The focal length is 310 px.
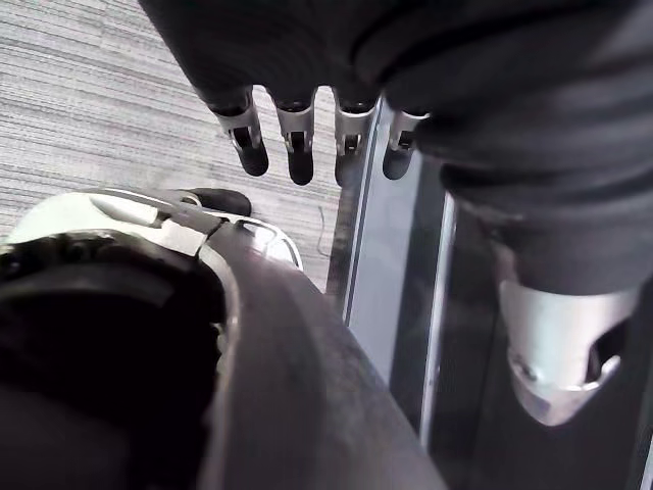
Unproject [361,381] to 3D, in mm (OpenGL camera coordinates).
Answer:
(6, -30, -74)

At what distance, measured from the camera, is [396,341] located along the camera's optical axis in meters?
0.576

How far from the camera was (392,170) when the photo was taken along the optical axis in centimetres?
14.9

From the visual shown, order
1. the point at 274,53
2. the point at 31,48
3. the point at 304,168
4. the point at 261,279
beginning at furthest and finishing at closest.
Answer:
the point at 31,48
the point at 304,168
the point at 261,279
the point at 274,53

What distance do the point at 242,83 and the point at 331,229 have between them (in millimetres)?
565

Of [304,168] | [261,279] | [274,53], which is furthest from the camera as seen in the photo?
[304,168]

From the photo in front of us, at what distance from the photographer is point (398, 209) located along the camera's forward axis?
555 mm

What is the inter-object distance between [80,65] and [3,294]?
554 millimetres

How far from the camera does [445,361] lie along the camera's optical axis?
618mm

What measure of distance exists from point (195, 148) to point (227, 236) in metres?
0.478

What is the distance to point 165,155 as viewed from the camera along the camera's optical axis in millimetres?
537

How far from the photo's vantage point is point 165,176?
1.771ft

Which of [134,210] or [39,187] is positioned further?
[39,187]

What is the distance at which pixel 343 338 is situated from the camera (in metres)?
0.087

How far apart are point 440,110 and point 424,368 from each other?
614 mm

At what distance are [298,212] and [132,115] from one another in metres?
0.321

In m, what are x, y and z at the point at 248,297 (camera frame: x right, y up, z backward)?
(-0.025, -0.012, -0.089)

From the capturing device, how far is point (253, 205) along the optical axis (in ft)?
1.948

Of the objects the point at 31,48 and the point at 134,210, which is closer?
the point at 134,210

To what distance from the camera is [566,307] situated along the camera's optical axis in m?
0.074

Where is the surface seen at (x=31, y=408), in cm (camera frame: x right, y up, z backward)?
(-8.1, -4.1, -8.1)

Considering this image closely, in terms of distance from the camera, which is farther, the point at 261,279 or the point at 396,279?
the point at 396,279
